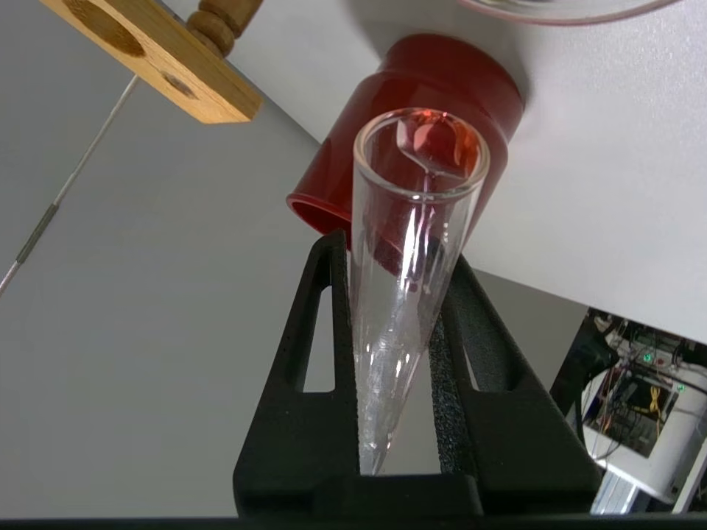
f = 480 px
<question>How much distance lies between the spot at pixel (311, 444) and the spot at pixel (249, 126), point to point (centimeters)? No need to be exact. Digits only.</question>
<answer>35</answer>
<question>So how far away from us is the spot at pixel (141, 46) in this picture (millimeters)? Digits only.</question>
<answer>131</answer>
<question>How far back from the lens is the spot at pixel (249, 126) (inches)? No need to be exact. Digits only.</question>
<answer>15</answer>
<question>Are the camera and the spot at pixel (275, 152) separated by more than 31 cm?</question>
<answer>Yes</answer>
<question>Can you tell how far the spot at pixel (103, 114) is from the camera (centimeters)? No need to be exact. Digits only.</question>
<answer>31</answer>
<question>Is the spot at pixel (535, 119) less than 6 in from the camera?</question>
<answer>No</answer>
